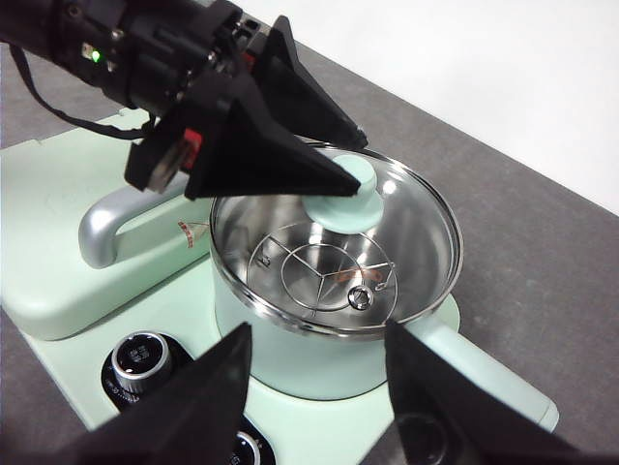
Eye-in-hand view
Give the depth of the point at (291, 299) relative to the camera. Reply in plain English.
The point at (291, 299) sits about 30.4 centimeters away.
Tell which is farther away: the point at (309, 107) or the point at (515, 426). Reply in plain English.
I think the point at (309, 107).
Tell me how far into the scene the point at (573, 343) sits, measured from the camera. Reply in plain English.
40.9 centimeters.
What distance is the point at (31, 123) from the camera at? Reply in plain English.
Approximately 52.1 centimeters.
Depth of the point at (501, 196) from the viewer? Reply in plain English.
About 54.6 centimeters.
